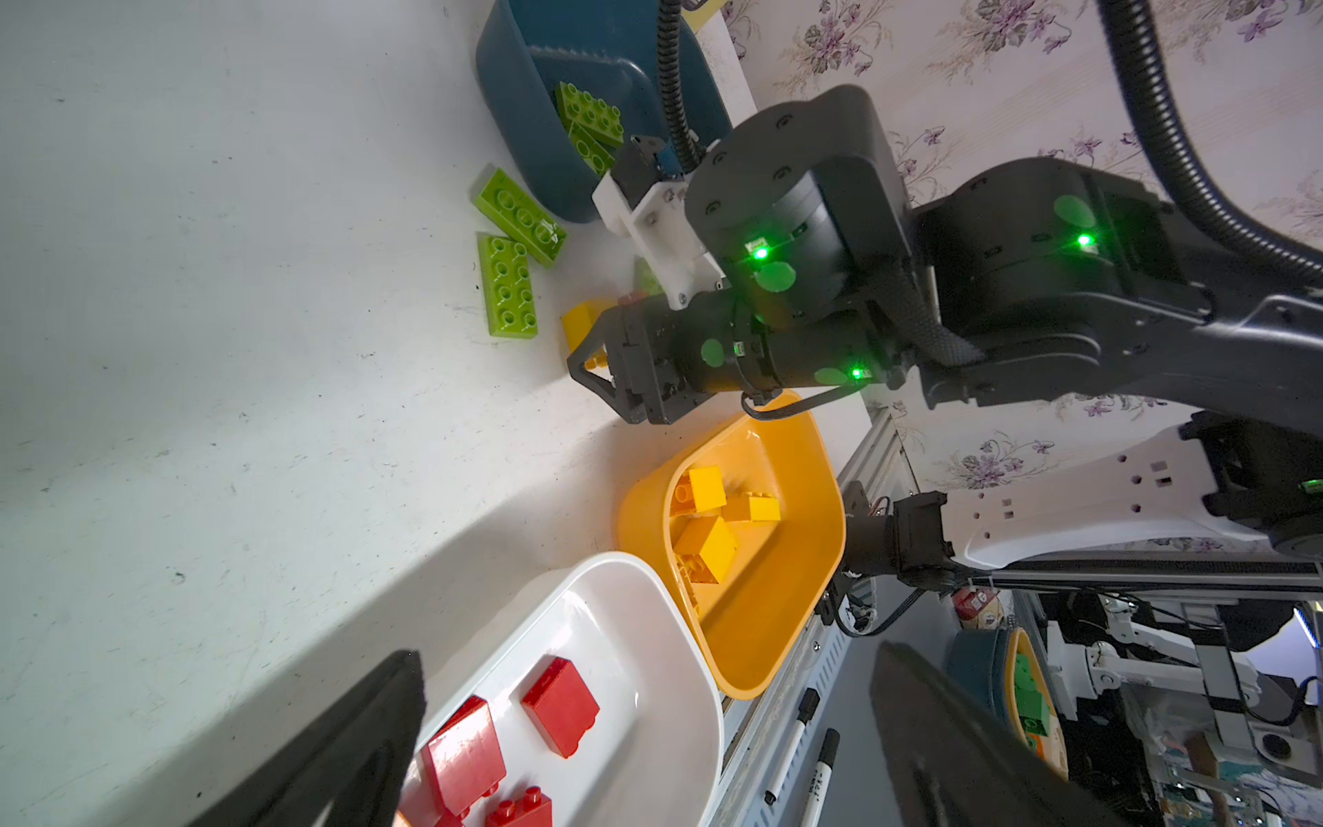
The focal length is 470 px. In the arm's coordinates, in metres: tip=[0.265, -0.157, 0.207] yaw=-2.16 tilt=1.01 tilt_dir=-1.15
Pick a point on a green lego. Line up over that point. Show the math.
Green lego: at (586, 110)
Going straight down, the gripper lands at: (388, 621)
Gap right in the image: about 0.086 m
Gap up in the image: about 0.372 m
Image right, in the arm's axes = (cos(yaw), sin(yaw)) = (cos(-2.16), sin(-2.16)) = (-0.556, -0.831)
Image up, in the arm's axes = (-sin(yaw), cos(yaw)) = (0.831, -0.556)
Move = gap right * image right + gap up * image up = 0.086 * (-0.556, -0.831) + 0.372 * (0.831, -0.556) = (0.261, -0.278) m
Goal = tip + move = (0.265, -0.157) + (0.261, -0.278) = (0.526, -0.435) m
Distance to move = sqrt(0.261^2 + (-0.278)^2) = 0.381 m
Lined up already (within 0.02 m)? 0.381 >= 0.02, so no
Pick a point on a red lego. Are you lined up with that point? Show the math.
Red lego: at (558, 701)
Going straight down, the gripper lands at: (388, 621)
Gap right in the image: about 0.094 m
Gap up in the image: about -0.045 m
Image right, in the arm's axes = (cos(yaw), sin(yaw)) = (cos(-2.16), sin(-2.16)) = (-0.556, -0.831)
Image up, in the arm's axes = (-sin(yaw), cos(yaw)) = (0.831, -0.556)
Move = gap right * image right + gap up * image up = 0.094 * (-0.556, -0.831) + (-0.045) * (0.831, -0.556) = (-0.090, -0.053) m
Goal = tip + move = (0.265, -0.157) + (-0.090, -0.053) = (0.175, -0.210) m
Distance to move = sqrt((-0.090)^2 + (-0.053)^2) = 0.104 m
Lined up (within 0.02 m)? 0.104 >= 0.02, so no
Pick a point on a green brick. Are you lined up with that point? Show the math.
Green brick: at (507, 205)
Going straight down, the gripper lands at: (388, 621)
Gap right in the image: about 0.030 m
Gap up in the image: about 0.252 m
Image right, in the arm's axes = (cos(yaw), sin(yaw)) = (cos(-2.16), sin(-2.16)) = (-0.556, -0.831)
Image up, in the arm's axes = (-sin(yaw), cos(yaw)) = (0.831, -0.556)
Move = gap right * image right + gap up * image up = 0.030 * (-0.556, -0.831) + 0.252 * (0.831, -0.556) = (0.193, -0.165) m
Goal = tip + move = (0.265, -0.157) + (0.193, -0.165) = (0.458, -0.322) m
Distance to move = sqrt(0.193^2 + (-0.165)^2) = 0.254 m
Lined up (within 0.02 m)? 0.254 >= 0.02, so no
